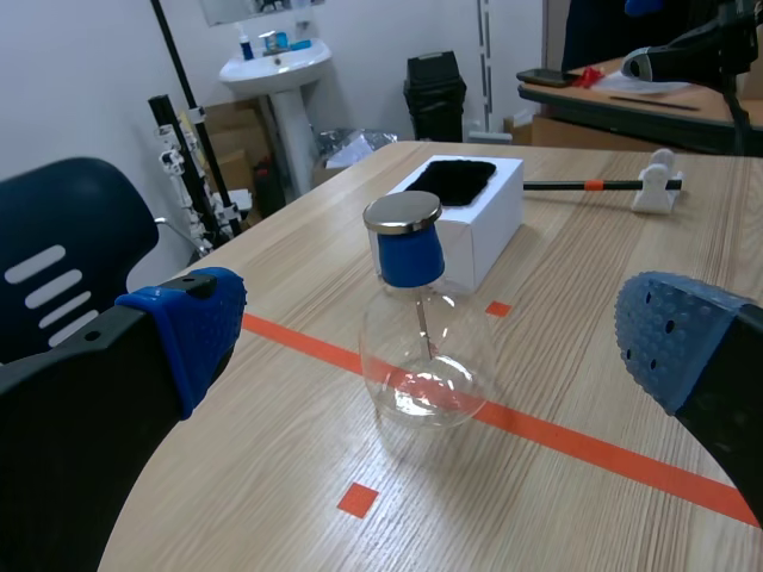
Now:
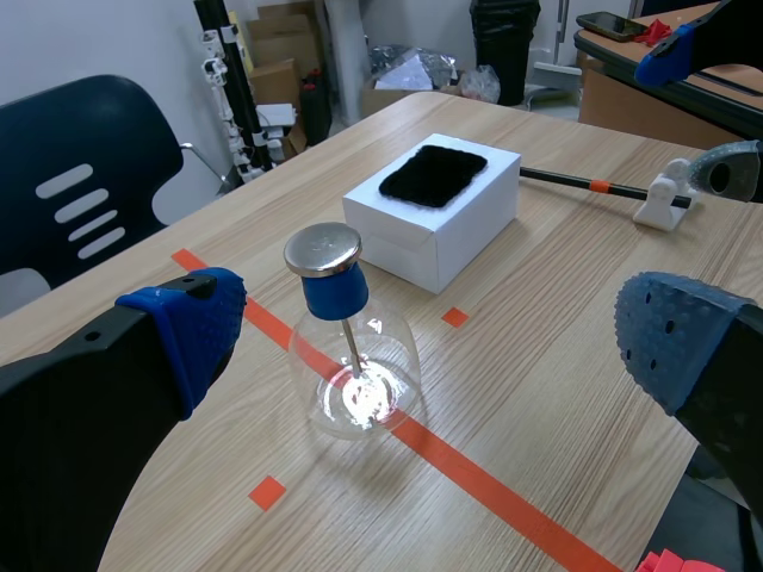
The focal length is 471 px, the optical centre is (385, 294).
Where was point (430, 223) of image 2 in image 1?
[463, 217]
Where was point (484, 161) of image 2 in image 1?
[493, 166]
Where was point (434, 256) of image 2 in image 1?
[470, 250]
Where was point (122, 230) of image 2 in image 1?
[95, 313]
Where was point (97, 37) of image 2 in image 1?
[52, 138]
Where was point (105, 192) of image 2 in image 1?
[78, 273]
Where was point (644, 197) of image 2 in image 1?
[638, 186]
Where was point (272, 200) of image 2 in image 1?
[276, 242]
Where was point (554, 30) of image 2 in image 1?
[482, 103]
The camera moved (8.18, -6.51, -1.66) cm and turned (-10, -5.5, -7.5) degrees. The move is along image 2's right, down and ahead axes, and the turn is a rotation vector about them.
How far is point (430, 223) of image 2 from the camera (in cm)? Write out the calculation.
Match in image 1: (463, 217)
Lens distortion: small
Corrected for the turn = (463, 217) rotated by (10, 5.5, 7.5) degrees = (531, 142)
Shift in x = 531 - 430 = 101 px
Pixels from centre = 531 - 385 = 146 px
Depth = (focal length × move right - pixels from centre × move ahead) / shift = (471 × 8.18 - 146 × (-1.66)) / 101 = (3852.78 - (-242.36)) / 101 = 4095.14 / 101 = 40.5 cm
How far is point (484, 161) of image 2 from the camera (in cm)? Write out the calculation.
Match in image 1: (493, 166)
Lens distortion: small
Corrected for the turn = (493, 166) rotated by (10, 5.5, 7.5) degrees = (574, 87)
Shift in x = 574 - 484 = 90 px
Pixels from centre = 574 - 385 = 189 px
Depth = (focal length × move right - pixels from centre × move ahead) / shift = (471 × 8.18 - 189 × (-1.66)) / 90 = (3852.78 - (-313.74)) / 90 = 4166.52 / 90 = 46.3 cm
